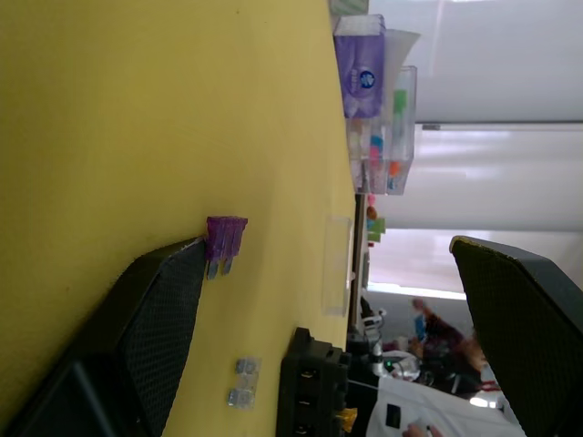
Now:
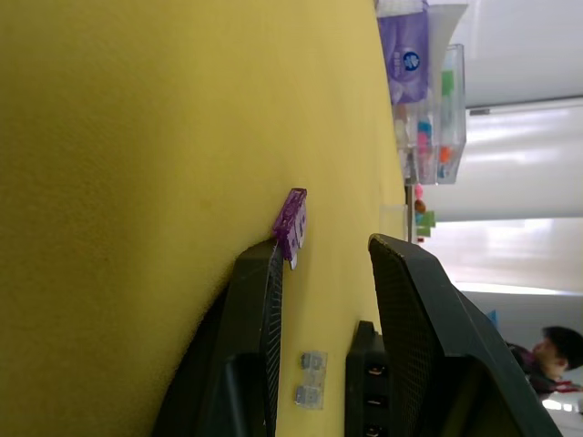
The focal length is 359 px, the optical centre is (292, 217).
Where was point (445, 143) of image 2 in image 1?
[395, 158]
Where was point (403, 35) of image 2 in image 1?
[360, 55]
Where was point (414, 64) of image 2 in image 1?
[370, 82]
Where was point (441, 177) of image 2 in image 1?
[390, 188]
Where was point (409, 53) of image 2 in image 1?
[365, 72]
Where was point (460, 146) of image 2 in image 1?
[408, 161]
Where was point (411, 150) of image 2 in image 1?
[363, 162]
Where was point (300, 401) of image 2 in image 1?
[232, 403]
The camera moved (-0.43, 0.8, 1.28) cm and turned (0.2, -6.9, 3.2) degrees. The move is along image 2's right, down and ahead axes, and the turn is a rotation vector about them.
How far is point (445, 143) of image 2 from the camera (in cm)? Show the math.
Match in image 1: (395, 158)
Lens distortion: small
Without the rotation = (395, 158) rotated by (-0.2, 6.9, -3.2) degrees = (440, 150)
Parallax in y = 150 - 143 = 7 px, too small to triangulate
Depth: about 58.6 cm
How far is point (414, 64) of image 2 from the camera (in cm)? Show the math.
Match in image 1: (370, 82)
Lens distortion: small
Without the rotation = (370, 82) rotated by (-0.2, 6.9, -3.2) degrees = (409, 73)
Parallax in y = 73 - 64 = 9 px, too small to triangulate
Depth: about 46.2 cm
